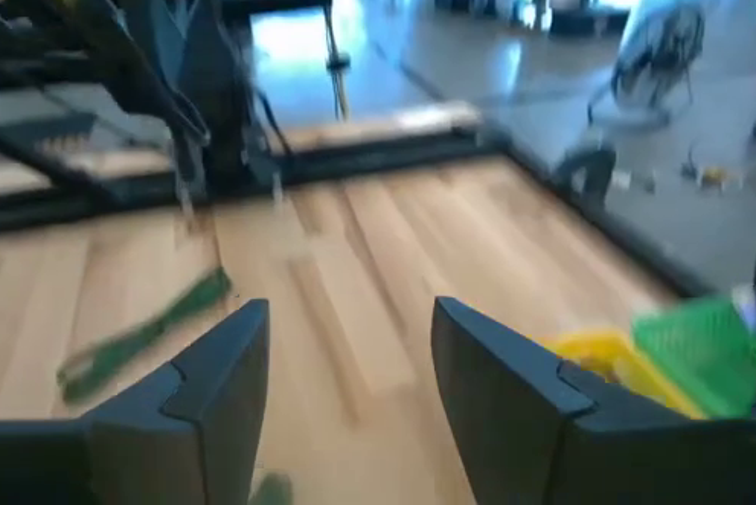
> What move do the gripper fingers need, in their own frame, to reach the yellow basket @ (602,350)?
right: 18.8 cm / down: 13.4 cm / forward: 18.7 cm
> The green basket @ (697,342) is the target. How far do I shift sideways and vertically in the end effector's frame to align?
right: 27.6 cm / down: 14.7 cm
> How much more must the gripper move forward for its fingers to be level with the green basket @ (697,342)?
21.5 cm
